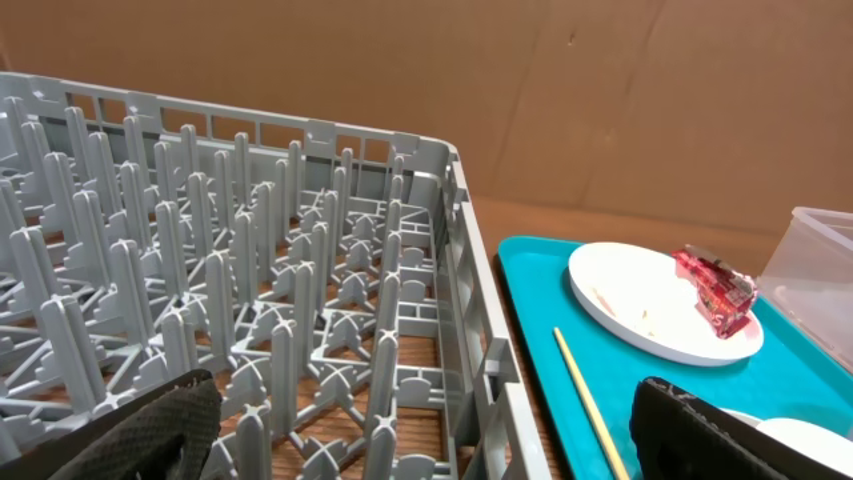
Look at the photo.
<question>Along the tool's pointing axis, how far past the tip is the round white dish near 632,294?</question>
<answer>314 millimetres along the approach axis.</answer>
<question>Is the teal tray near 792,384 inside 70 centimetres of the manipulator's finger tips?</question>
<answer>yep</answer>
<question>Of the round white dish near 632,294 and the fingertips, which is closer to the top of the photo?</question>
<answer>The round white dish near 632,294 is nearer the top of the photo than the fingertips.</answer>
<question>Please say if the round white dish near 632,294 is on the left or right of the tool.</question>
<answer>Looks like right.</answer>
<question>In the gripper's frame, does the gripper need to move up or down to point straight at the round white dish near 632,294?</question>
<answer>Move the gripper down.</answer>
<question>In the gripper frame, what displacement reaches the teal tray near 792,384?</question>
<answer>Move 325 millimetres to the right, 210 millimetres down and 217 millimetres forward.</answer>
